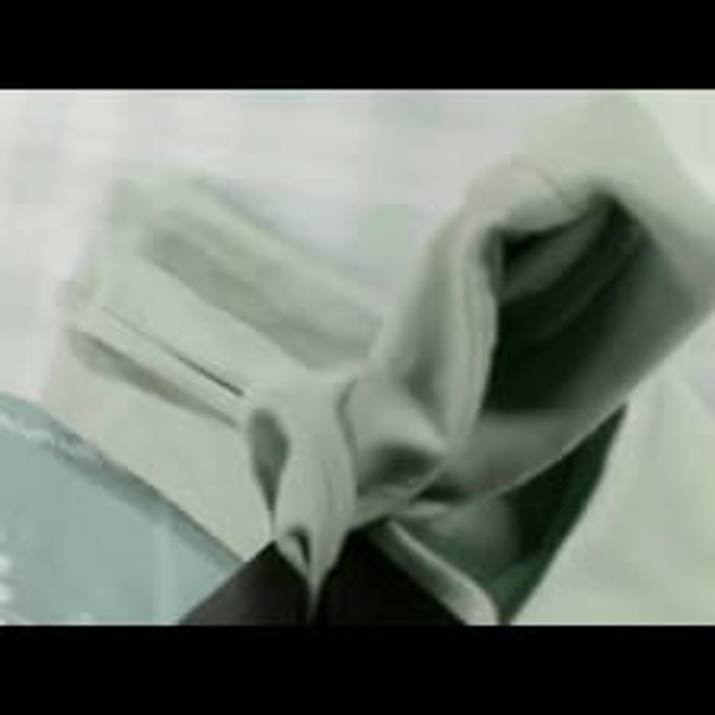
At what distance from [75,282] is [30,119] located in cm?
12.3

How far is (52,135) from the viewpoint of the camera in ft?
1.539

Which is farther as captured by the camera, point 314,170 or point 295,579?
point 314,170

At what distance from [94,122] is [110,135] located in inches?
0.62

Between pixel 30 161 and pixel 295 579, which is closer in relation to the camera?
pixel 295 579

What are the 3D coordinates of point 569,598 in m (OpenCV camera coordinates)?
(0.119, 0.092, 0.335)

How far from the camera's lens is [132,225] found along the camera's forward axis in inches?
16.90

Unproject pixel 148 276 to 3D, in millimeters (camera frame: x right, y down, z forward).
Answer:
(-92, -69, 415)

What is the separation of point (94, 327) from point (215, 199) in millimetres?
100

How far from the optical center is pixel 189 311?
0.404 meters

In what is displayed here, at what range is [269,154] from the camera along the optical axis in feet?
1.338

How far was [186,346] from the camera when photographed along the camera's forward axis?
396mm

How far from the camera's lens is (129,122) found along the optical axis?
1.467ft

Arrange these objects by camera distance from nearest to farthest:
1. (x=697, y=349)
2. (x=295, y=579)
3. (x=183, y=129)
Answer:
(x=295, y=579) < (x=697, y=349) < (x=183, y=129)

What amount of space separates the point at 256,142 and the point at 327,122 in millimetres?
43

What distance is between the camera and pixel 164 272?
1.355ft

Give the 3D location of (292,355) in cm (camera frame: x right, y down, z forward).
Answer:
(-1.0, -2.2, 38.9)

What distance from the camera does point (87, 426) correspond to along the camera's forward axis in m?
0.417

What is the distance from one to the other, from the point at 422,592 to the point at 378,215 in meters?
0.273

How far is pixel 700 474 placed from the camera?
32.3 centimetres

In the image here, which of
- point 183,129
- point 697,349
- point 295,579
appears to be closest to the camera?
point 295,579

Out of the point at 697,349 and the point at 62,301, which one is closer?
the point at 697,349
